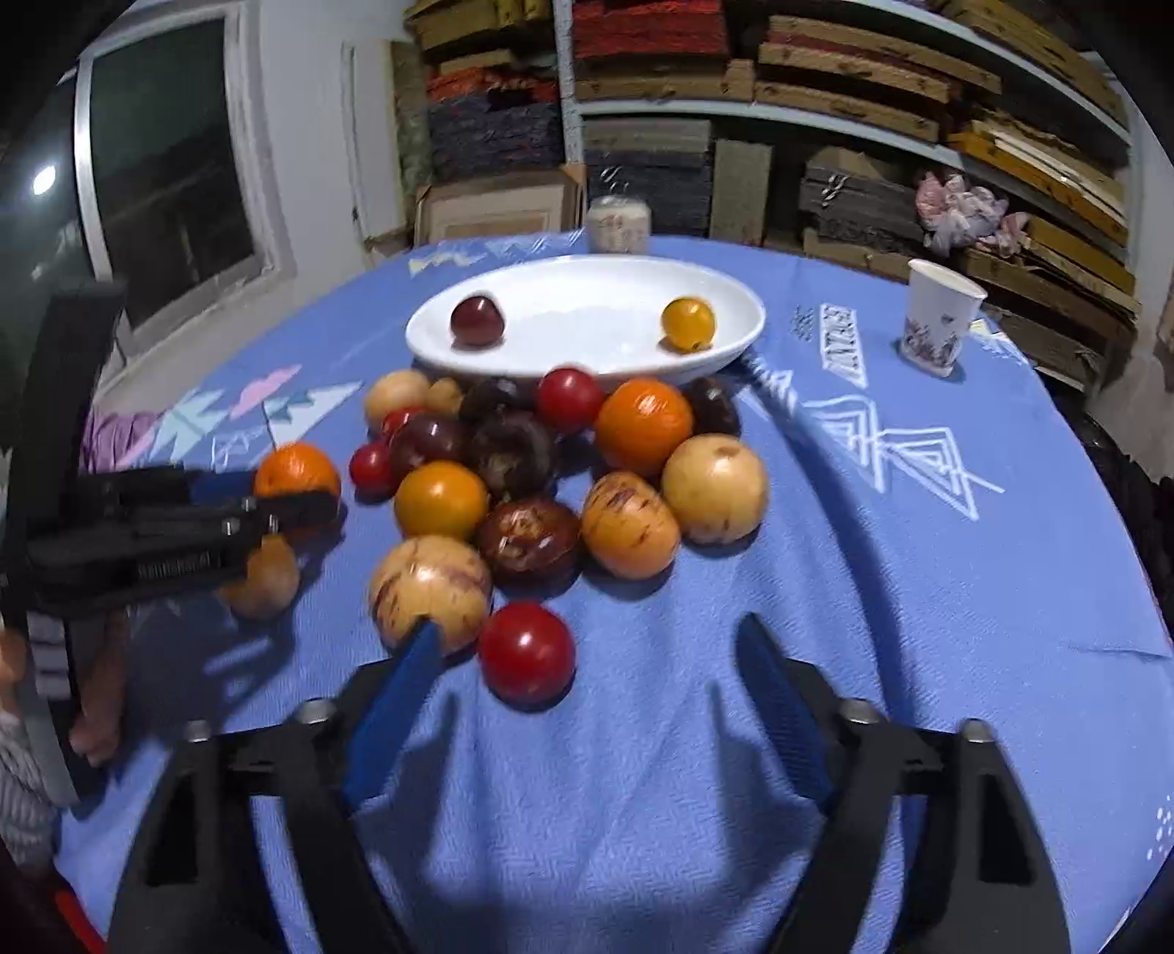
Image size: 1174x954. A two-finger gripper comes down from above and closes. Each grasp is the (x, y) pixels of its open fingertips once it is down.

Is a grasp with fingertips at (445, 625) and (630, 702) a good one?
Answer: No

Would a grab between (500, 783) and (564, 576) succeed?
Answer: No

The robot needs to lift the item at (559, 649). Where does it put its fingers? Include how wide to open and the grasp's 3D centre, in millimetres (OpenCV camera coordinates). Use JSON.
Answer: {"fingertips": [[456, 689], [604, 633]], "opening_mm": 53, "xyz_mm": [-19, 53, 140]}

